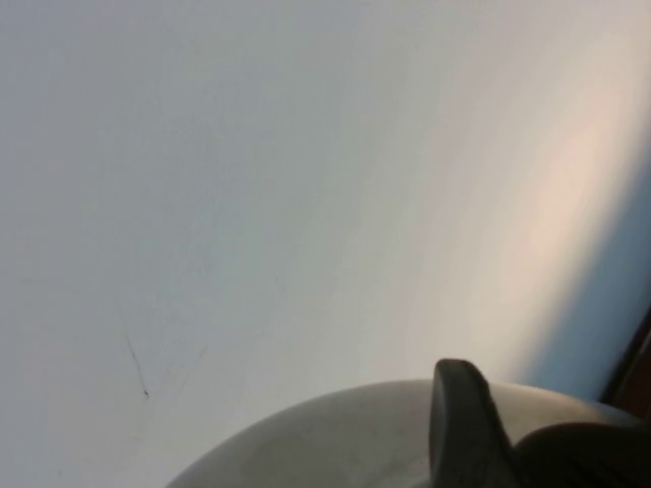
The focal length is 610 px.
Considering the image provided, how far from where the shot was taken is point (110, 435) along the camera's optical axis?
490 mm

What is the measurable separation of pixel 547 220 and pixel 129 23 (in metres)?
0.680

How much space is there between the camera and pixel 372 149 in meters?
0.552

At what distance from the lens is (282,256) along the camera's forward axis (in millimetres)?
531

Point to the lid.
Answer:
(327, 443)

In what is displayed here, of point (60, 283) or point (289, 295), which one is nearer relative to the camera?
point (60, 283)

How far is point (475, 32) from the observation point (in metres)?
0.590

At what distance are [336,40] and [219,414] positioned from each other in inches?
13.46

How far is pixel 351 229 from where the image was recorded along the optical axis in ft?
1.905

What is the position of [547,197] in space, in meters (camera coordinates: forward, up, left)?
(0.845, 0.074, -0.309)

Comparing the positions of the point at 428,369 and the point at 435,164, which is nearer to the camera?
the point at 435,164

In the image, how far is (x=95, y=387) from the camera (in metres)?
0.461

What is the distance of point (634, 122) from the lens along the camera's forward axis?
0.946m

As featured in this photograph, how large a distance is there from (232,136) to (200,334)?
169mm

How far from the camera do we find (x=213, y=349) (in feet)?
1.718

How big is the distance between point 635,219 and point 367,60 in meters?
0.834

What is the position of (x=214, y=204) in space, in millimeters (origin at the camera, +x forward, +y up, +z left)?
(458, 35, 80)

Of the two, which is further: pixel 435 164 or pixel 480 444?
pixel 435 164
